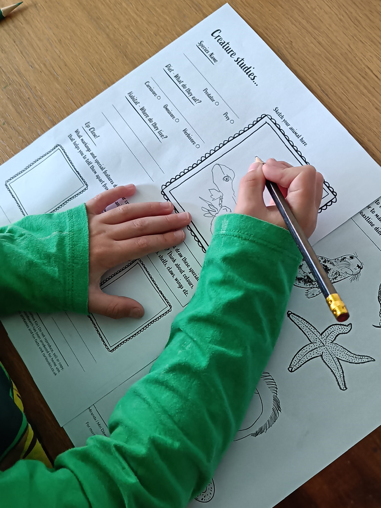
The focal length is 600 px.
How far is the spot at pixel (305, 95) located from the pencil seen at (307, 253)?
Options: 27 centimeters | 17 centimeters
17 centimeters

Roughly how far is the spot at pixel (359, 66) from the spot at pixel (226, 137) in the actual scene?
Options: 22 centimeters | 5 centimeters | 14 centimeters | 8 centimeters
14 centimeters

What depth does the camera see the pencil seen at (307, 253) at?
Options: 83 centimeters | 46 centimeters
46 centimeters

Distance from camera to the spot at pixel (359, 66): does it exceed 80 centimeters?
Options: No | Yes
No

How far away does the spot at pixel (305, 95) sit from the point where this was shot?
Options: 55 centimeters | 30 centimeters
55 centimeters

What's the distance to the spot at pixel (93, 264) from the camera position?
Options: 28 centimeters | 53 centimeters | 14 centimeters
53 centimeters

